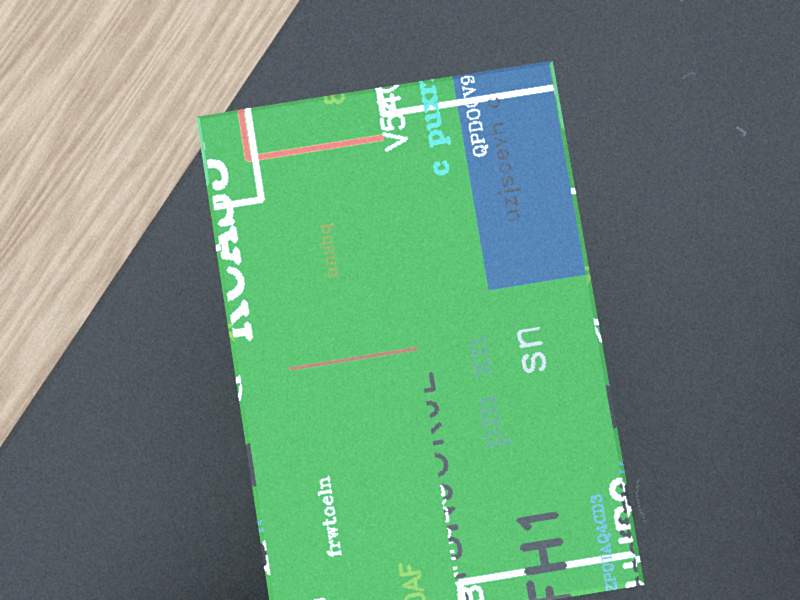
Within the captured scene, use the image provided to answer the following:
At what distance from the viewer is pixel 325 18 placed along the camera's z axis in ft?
1.572

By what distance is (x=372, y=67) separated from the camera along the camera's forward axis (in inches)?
18.81

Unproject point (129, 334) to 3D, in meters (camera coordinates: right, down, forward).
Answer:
(-0.070, 0.009, 0.469)

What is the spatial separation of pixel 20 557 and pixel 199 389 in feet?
0.204

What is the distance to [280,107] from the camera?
1.029 feet

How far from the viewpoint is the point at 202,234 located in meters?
0.472

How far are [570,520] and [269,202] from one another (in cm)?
7.5

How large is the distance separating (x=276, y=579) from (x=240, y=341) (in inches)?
1.60

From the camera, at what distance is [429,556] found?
1.000 ft

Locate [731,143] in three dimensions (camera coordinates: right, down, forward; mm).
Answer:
(87, -41, 476)

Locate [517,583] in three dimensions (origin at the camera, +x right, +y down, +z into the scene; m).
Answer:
(0.020, 0.048, 0.304)

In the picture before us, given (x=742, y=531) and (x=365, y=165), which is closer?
(x=365, y=165)

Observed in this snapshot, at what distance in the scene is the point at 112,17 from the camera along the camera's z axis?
4.367 feet

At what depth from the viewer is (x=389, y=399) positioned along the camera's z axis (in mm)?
308

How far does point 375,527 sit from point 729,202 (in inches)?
7.94

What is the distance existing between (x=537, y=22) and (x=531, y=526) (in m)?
0.207

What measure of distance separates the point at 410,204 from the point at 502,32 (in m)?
0.178

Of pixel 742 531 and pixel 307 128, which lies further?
pixel 742 531

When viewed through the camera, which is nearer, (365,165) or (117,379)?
(365,165)

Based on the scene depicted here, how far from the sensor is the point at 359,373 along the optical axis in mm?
308

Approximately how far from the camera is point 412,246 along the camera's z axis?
12.24 inches
